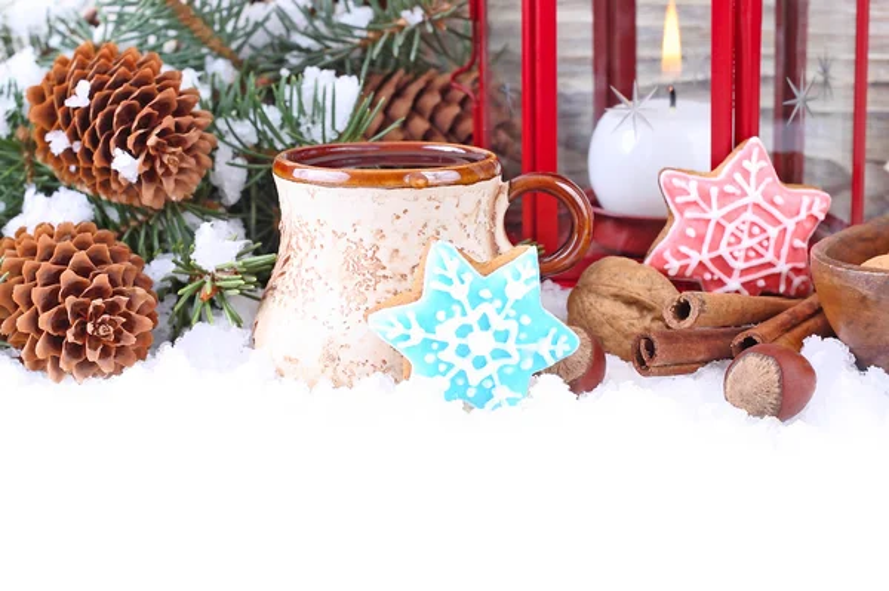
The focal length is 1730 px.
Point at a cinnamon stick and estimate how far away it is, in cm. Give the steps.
Position in the image: (722, 310)
Edges: (664, 313), (799, 301)
Span in the image = sqrt((799 - 664)^2 + (313 - 301)^2) = 136 px
True span: about 5.0 cm
Distance = focal length * true span / span in the image = 1730 * 5.0 / 136 = 63.6 cm
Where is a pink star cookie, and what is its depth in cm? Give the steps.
Position in the image: (740, 227)
Edges: (668, 222), (814, 231)
Span in the image = sqrt((814 - 668)^2 + (231 - 222)^2) = 146 px
True span: about 5.6 cm
Distance = focal length * true span / span in the image = 1730 * 5.6 / 146 = 66.4 cm
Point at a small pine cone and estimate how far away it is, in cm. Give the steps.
Position in the image: (122, 126)
Edges: (31, 86), (206, 171)
Span in the image = sqrt((206 - 31)^2 + (171 - 86)^2) = 195 px
True span: about 7.4 cm
Distance = focal length * true span / span in the image = 1730 * 7.4 / 195 = 65.7 cm
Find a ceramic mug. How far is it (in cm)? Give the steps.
Position in the image: (381, 243)
Edges: (254, 326), (556, 175)
Span in the image = sqrt((556 - 254)^2 + (326 - 175)^2) = 338 px
True span: about 11.9 cm
Distance = focal length * true span / span in the image = 1730 * 11.9 / 338 = 60.9 cm
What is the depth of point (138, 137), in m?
0.65
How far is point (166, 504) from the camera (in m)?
0.54
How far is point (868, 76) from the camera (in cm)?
66.8
